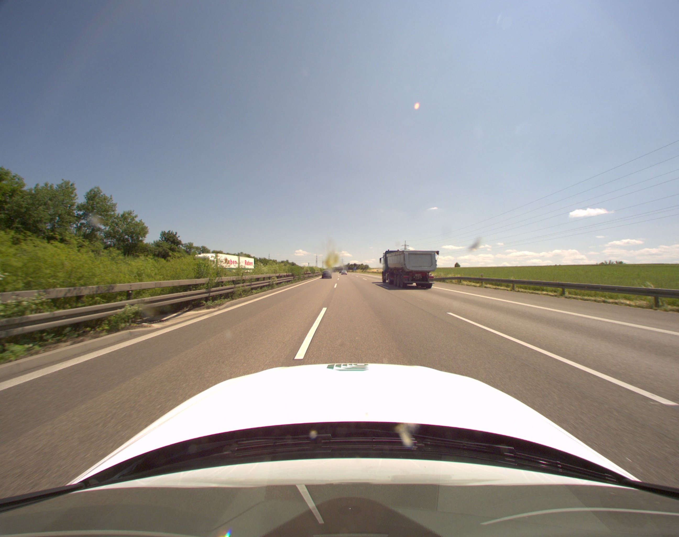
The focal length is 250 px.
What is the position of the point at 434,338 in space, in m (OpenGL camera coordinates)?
(1.97, -1.54, -5.57)

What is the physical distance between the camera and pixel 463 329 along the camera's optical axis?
6210 mm

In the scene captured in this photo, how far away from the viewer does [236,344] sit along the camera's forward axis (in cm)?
533

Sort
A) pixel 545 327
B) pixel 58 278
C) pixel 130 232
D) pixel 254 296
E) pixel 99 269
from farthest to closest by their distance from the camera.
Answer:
pixel 130 232 > pixel 254 296 > pixel 545 327 > pixel 99 269 > pixel 58 278

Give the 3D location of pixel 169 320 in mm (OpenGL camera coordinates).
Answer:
(-5676, -1720, -8275)

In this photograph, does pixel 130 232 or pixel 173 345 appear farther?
pixel 130 232

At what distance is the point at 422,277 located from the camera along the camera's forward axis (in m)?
19.5

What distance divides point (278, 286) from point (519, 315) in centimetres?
1656

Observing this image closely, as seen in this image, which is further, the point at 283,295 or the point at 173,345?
the point at 283,295

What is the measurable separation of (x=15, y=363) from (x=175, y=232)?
53220 millimetres

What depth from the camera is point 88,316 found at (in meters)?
5.62

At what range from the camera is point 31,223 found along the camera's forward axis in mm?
26661

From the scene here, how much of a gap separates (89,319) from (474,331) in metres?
8.74

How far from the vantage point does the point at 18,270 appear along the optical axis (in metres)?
4.67

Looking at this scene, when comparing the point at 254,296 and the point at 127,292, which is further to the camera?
the point at 254,296

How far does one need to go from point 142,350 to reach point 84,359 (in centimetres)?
80

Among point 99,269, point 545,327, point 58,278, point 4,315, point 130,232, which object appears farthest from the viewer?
point 130,232

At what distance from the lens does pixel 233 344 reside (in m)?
5.24

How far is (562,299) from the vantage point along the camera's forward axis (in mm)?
11938

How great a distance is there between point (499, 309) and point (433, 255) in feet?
33.4

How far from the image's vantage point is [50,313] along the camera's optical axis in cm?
484

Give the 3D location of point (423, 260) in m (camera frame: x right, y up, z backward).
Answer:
(5.88, 0.50, -18.85)

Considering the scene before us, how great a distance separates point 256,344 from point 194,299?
6223mm
